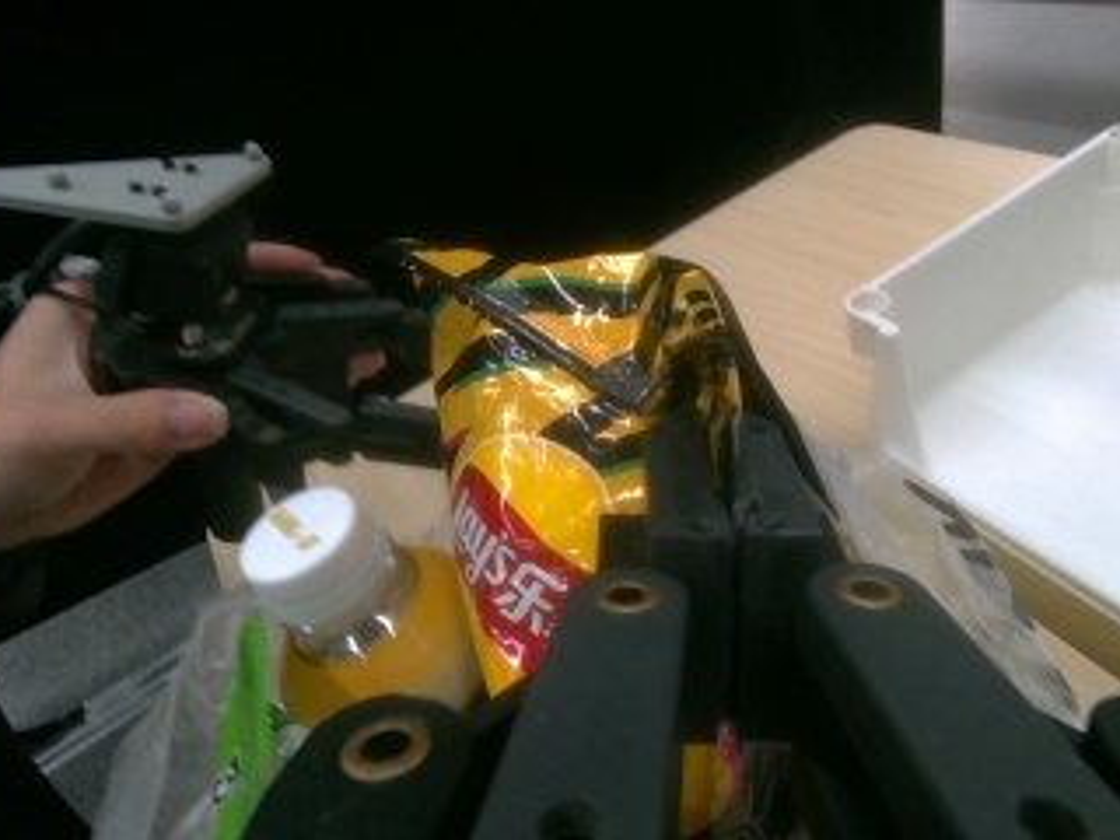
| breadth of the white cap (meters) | 0.031 |
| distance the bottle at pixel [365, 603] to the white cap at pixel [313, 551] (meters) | 0.019 |
